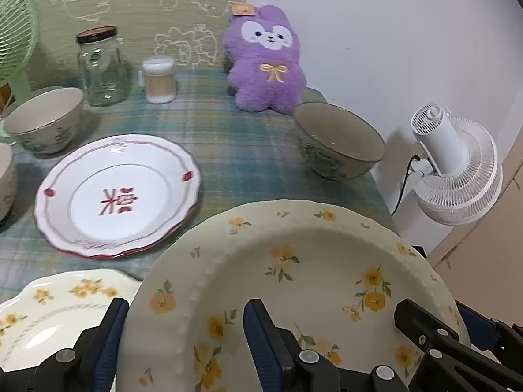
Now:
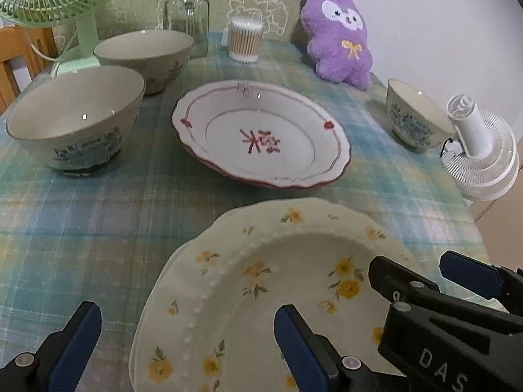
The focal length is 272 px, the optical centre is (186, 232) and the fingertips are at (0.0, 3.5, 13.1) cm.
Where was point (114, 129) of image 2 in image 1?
out of view
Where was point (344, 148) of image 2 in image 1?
[187, 203]
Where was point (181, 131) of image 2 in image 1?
[39, 202]
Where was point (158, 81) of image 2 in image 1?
[49, 145]
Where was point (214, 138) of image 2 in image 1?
[77, 202]
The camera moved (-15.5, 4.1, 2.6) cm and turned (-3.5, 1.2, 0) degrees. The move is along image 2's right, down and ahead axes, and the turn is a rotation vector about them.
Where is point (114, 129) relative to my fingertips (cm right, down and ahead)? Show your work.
Same point in image 1: out of view, so can't triangulate
Estimated depth ≈ 18.4 cm
Right of the camera ≈ -5.3 cm
Down from the camera ≈ -7.6 cm
Offset = (right, down, depth) - fingertips = (-5.3, -7.6, 18.4) - (0.0, 3.5, 13.1) = (-5.3, -11.1, 5.3) cm
Would the fingertips close on that exact spot? no
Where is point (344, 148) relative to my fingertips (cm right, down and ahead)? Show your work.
Same point in image 1: (187, 203)
Lens distortion: too large to triangulate
Estimated depth ≈ 21.7 cm
Right of the camera ≈ 15.1 cm
Down from the camera ≈ -8.1 cm
Offset = (right, down, depth) - fingertips = (15.1, -8.1, 21.7) - (0.0, 3.5, 13.1) = (15.1, -11.6, 8.6) cm
Would the fingertips close on that exact spot? no
